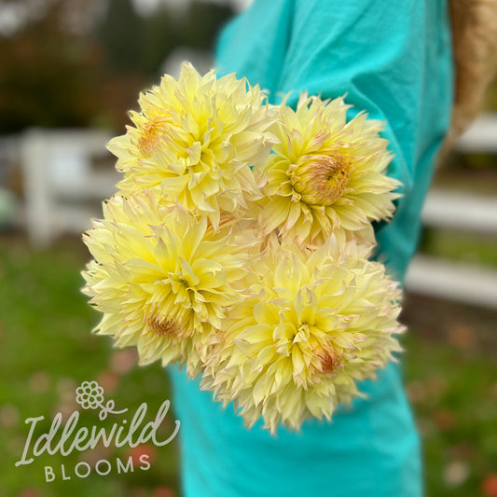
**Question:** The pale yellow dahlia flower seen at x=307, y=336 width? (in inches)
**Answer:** 7.1 in

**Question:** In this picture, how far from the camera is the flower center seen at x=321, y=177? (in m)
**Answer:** 0.740 m

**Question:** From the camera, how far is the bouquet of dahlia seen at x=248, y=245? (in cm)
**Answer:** 74.0 cm

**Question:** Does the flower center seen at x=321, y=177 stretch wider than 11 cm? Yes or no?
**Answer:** no

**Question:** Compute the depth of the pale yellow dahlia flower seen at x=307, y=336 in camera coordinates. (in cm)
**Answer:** 72.9 cm

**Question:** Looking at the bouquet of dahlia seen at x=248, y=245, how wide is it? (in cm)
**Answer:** 28.1 cm

